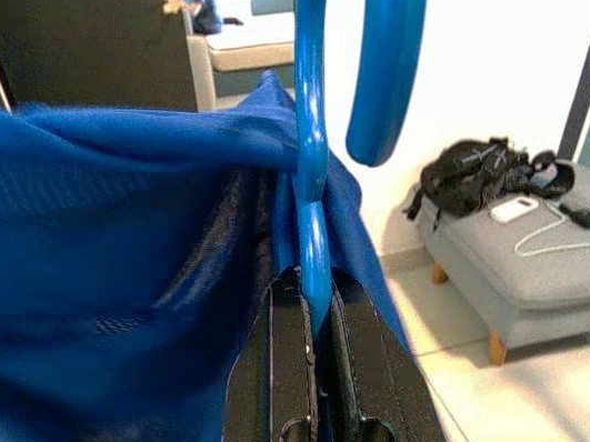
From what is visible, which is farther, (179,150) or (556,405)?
(556,405)

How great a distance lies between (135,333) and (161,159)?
0.061 metres

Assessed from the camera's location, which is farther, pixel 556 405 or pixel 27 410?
pixel 556 405

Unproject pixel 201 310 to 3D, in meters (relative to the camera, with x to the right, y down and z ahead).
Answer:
(-0.028, 0.027, 0.134)

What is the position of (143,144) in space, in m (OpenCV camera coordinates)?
(-0.031, -0.016, 0.091)

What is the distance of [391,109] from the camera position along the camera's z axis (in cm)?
7.6

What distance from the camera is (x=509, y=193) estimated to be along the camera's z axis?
1.060m

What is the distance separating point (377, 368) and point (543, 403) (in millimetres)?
1101

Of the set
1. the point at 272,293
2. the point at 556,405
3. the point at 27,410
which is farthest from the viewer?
the point at 556,405

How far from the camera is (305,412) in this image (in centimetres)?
6.5

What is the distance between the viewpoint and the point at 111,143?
0.090 meters

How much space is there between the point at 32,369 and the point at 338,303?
10.0cm

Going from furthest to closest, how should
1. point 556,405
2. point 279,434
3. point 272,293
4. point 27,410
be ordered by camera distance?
point 556,405 > point 27,410 > point 272,293 > point 279,434

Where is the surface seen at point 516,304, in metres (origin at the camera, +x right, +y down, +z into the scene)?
(0.427, 0.162, 0.889)

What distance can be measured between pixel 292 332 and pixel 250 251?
2.12 inches

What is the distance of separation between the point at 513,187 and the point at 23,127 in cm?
112.0

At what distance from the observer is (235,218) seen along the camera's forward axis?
0.427ft

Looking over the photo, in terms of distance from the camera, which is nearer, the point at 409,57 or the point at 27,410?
the point at 409,57

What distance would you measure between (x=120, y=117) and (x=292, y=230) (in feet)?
0.150

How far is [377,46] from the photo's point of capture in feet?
0.236

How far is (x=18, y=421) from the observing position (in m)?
0.126

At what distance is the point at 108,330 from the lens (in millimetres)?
130

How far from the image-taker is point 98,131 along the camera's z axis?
0.290 ft
